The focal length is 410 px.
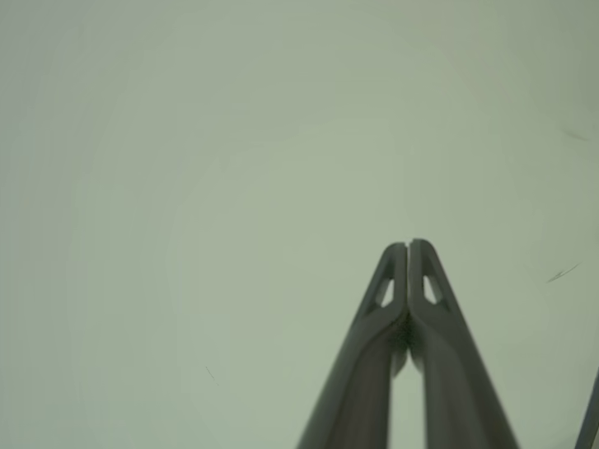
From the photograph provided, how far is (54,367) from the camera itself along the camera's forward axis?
0.65 m

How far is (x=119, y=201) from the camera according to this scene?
56.2 cm

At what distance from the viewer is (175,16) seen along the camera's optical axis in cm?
48.6

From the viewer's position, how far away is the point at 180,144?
0.54m

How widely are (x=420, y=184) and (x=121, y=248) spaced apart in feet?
1.32

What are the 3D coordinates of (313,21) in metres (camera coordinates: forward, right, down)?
(0.483, 0.018, -0.222)

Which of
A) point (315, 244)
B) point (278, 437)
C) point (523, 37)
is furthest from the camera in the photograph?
point (278, 437)

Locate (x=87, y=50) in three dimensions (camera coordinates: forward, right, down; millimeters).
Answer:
(495, -214, -177)

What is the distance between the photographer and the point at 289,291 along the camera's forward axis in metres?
0.63

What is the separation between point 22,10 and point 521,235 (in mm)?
653

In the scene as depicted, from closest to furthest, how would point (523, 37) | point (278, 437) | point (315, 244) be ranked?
point (523, 37), point (315, 244), point (278, 437)

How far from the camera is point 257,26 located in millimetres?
488

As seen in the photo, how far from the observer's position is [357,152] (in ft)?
1.77

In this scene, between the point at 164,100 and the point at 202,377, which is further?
the point at 202,377

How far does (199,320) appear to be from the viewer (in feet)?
2.08

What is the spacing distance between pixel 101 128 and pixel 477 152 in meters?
0.46

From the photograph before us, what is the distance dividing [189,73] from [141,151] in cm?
10.7

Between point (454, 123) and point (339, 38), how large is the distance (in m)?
0.17

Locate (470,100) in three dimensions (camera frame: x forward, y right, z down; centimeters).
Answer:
(50.8, 21.5, -16.0)

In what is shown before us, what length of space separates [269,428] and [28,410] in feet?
1.21

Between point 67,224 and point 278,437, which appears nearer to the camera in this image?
point 67,224

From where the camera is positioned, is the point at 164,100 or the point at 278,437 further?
the point at 278,437

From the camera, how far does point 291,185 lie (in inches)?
22.09
